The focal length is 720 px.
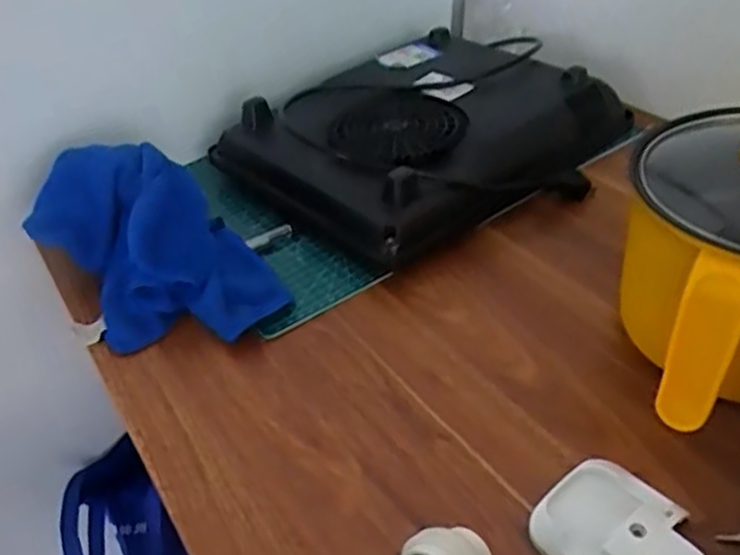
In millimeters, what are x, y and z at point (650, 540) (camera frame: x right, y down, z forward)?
(144, 136, 379)

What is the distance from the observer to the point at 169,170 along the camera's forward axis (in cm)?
59.4

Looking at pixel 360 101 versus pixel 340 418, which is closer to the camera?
pixel 340 418

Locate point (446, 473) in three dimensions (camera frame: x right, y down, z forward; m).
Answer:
(0.046, 0.119, 0.438)

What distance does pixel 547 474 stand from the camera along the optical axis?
0.429m

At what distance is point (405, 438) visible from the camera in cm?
45.8

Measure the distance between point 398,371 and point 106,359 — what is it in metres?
0.227

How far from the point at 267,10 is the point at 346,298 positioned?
0.265 meters

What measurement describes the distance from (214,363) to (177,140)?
0.304 m

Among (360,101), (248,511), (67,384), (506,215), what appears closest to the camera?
(248,511)

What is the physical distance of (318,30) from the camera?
735mm

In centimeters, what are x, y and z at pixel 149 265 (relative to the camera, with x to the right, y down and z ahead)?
(-17.2, -1.0, 55.0)

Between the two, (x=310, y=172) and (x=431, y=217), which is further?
(x=310, y=172)

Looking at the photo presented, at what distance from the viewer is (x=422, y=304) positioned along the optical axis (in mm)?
551

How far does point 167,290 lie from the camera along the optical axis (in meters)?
0.552

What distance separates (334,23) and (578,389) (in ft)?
1.521

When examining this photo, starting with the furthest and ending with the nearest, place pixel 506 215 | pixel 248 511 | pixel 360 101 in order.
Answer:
pixel 360 101 > pixel 506 215 > pixel 248 511

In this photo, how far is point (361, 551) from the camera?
0.397 meters

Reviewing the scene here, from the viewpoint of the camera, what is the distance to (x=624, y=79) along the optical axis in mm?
778

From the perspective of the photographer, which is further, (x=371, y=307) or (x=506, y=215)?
(x=506, y=215)

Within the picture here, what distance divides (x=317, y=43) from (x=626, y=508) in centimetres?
54.9

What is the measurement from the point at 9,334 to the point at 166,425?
346mm

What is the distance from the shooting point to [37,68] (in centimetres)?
45.3
